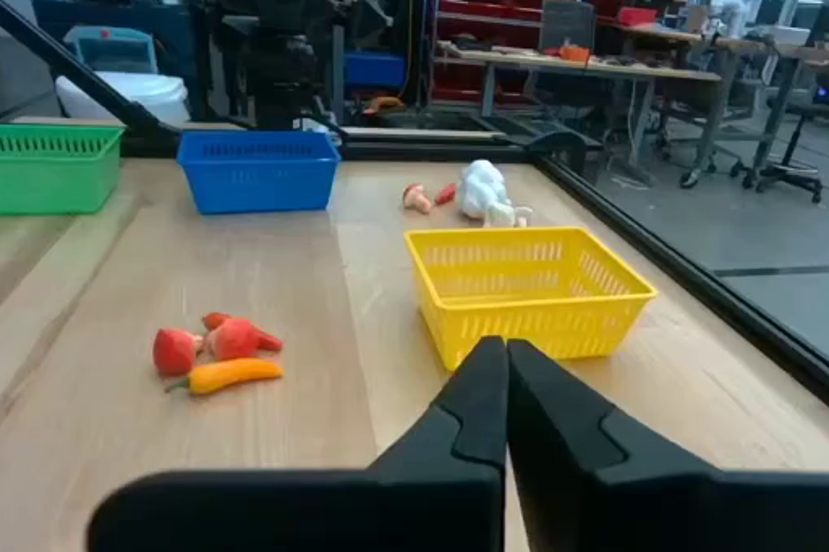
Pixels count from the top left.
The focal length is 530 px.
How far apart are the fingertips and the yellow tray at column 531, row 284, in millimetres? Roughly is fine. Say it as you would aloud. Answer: Three hundred twenty-five millimetres.
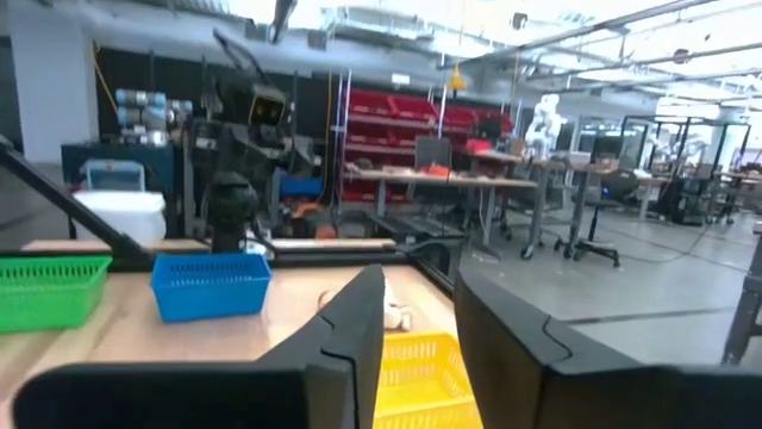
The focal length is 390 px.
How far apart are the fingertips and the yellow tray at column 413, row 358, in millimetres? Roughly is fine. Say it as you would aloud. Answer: Three hundred thirty-five millimetres.
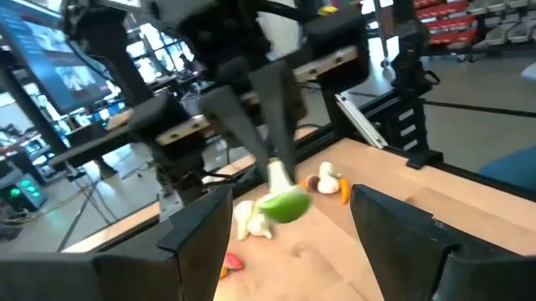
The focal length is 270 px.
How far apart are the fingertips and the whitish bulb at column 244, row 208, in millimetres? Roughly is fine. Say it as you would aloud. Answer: Three hundred forty-eight millimetres.
